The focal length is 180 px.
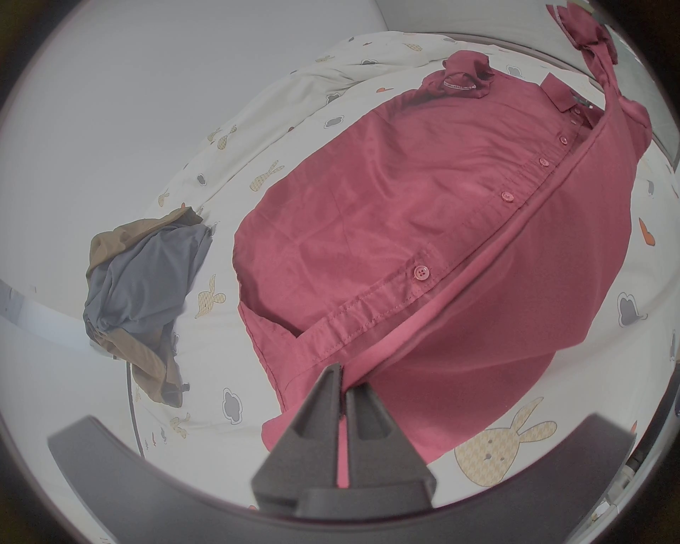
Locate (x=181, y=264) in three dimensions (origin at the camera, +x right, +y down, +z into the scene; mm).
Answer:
(-307, -17, 289)

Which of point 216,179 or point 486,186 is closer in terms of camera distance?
point 486,186

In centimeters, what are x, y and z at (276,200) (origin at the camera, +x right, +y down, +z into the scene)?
(-9.1, -10.5, 24.8)

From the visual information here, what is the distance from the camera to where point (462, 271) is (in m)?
0.113

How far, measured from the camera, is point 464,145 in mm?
164

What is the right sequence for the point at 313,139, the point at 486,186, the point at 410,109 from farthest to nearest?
the point at 313,139 → the point at 410,109 → the point at 486,186

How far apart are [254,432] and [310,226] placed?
9.62 inches

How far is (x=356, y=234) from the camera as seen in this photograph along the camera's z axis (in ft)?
0.570

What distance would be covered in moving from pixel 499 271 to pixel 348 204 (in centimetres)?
15.5

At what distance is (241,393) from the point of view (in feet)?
0.585

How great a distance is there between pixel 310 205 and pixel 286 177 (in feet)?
0.290

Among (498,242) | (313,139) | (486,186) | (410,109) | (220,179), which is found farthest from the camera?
(220,179)

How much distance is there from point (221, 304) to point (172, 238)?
20.9 cm

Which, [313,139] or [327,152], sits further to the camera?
[313,139]

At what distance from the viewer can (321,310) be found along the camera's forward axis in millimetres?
160

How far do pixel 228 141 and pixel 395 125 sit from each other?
44.5cm

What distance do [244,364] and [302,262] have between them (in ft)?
0.463

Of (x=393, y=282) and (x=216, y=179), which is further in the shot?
(x=216, y=179)

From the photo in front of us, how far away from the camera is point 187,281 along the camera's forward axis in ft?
0.979

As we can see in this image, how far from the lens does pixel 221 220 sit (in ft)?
1.133

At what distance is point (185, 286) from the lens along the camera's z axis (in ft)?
0.966

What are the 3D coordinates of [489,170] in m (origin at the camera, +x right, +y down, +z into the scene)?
(0.148, -0.101, 0.136)

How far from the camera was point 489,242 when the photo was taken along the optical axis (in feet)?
0.369
